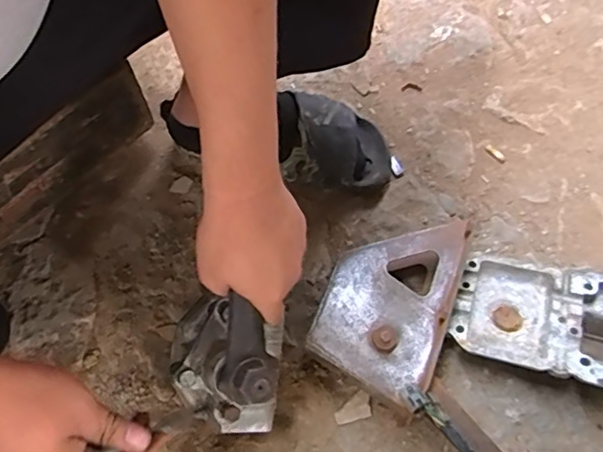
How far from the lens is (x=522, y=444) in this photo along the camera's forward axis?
617 millimetres

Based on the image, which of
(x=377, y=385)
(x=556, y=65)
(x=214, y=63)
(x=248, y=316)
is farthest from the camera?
(x=556, y=65)

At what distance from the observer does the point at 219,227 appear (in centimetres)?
41.0

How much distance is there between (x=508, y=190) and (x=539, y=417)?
291 mm

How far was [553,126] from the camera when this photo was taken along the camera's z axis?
31.19 inches

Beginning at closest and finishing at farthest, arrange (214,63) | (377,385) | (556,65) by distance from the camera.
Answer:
1. (214,63)
2. (377,385)
3. (556,65)

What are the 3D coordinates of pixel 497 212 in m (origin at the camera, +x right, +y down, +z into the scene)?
(0.260, -0.018, 0.736)

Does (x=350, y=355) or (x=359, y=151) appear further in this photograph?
(x=359, y=151)

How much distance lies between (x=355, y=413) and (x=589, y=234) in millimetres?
386

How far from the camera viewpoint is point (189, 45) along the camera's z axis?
364 millimetres

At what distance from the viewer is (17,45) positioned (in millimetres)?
349

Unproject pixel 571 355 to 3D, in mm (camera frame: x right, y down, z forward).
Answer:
(284, 136, 585)

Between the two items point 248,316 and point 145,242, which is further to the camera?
point 145,242

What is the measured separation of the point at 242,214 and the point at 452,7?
2.002 ft

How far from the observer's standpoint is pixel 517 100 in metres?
0.794

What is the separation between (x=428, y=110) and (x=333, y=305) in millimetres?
343

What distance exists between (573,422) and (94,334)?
55.7cm

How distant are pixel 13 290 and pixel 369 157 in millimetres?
465

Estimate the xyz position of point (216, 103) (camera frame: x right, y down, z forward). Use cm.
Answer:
(-5.8, -8.4, 37.1)

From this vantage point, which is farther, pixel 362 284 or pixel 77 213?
pixel 77 213

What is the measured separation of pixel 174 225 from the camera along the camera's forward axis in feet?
2.269

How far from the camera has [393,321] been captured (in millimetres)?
600

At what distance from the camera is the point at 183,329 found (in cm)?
58.0
